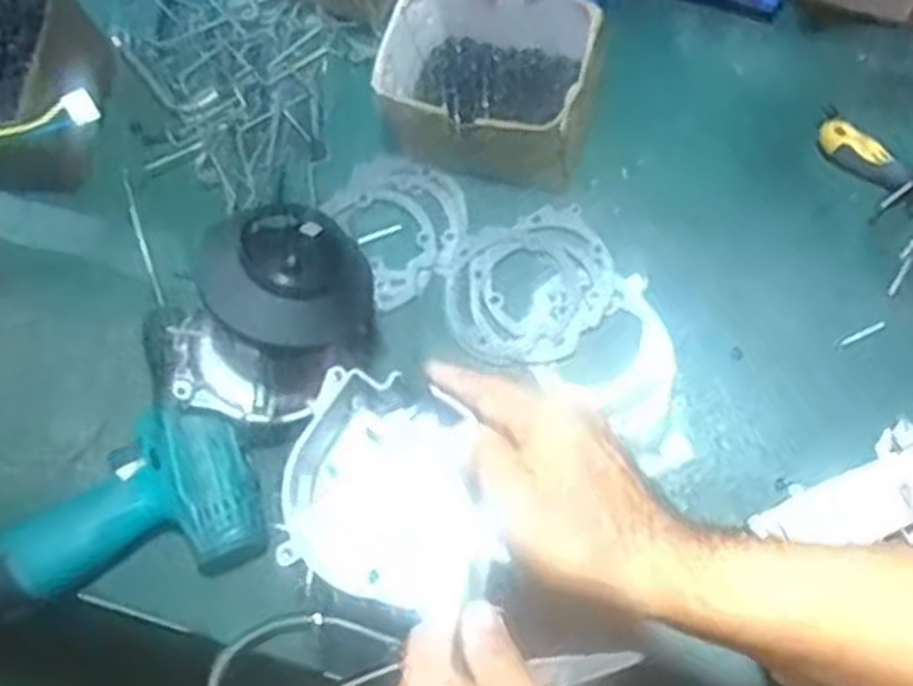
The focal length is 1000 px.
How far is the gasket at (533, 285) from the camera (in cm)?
74.8
